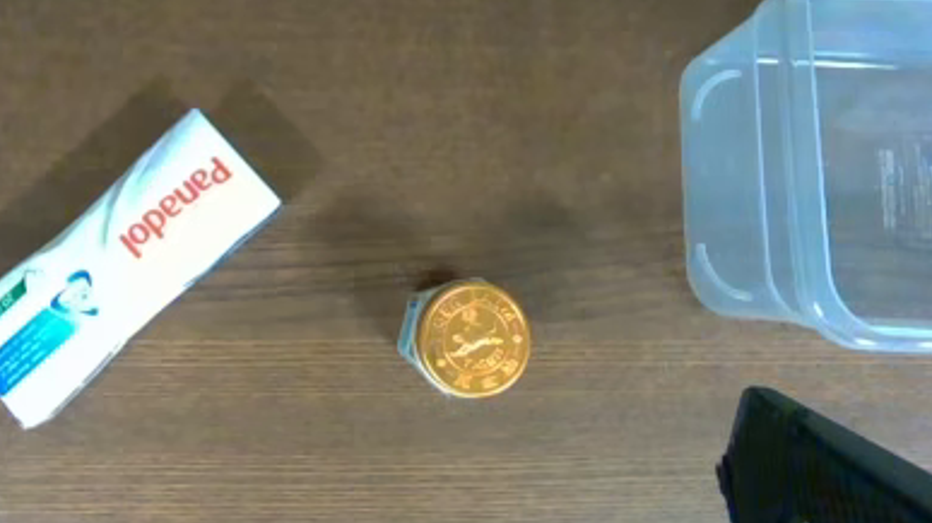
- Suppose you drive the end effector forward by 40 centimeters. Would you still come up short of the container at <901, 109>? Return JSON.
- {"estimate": false}
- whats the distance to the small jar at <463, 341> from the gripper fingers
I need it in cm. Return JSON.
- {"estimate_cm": 17.9}
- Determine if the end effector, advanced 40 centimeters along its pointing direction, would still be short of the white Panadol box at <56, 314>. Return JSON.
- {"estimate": false}
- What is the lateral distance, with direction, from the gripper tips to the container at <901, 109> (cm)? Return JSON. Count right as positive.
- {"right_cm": 24.5}
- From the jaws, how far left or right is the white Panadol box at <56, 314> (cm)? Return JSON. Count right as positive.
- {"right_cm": -10.7}
